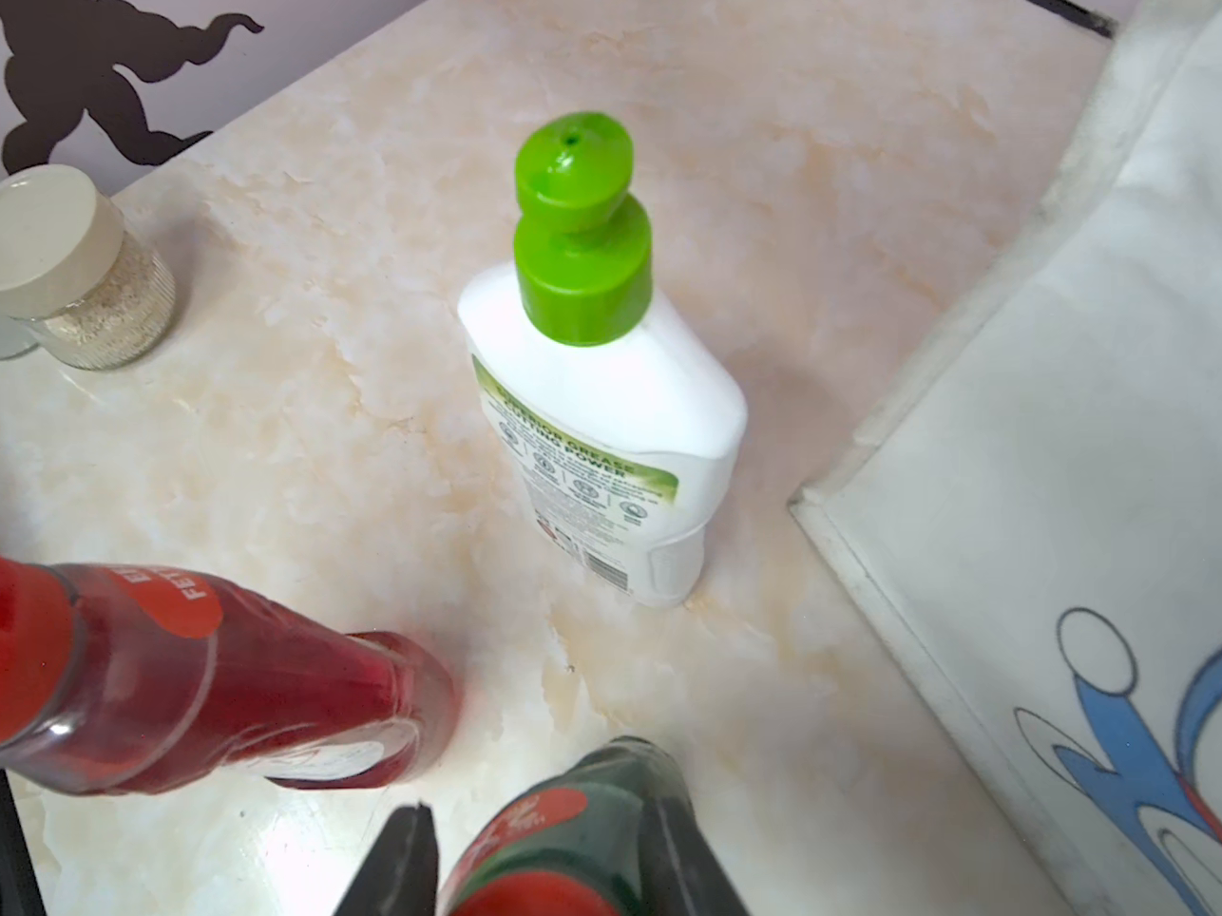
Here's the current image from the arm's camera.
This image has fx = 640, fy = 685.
Checking: how far is the green cap near (585, 228) from my camera right now?
around 125mm
Determine the physical width of the green cap near (585, 228).
around 28mm
